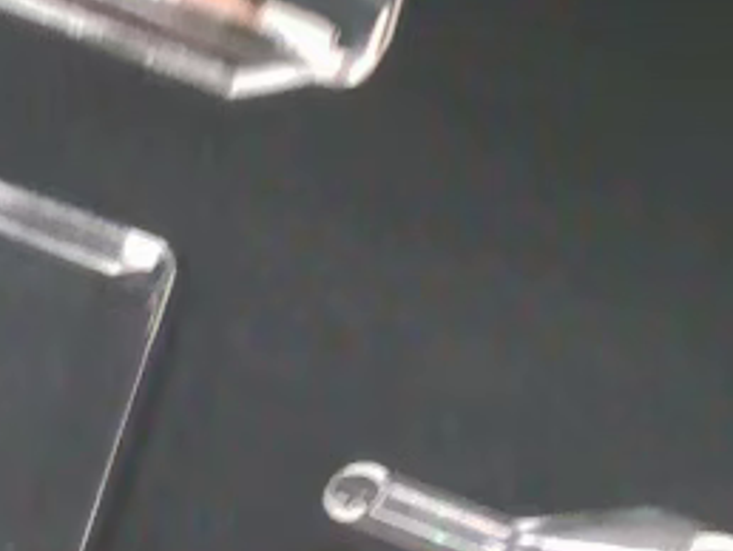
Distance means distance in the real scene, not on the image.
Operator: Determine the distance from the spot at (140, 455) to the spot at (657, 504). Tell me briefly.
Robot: Approximately 110 mm.
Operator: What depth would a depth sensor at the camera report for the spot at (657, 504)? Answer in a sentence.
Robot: The spot at (657, 504) sits about 373 mm away.
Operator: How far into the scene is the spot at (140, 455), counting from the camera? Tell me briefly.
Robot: 340 mm from the camera.
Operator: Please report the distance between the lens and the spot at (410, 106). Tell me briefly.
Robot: 400 mm or so.
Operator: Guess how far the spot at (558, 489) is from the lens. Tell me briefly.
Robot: Depth: 366 mm.
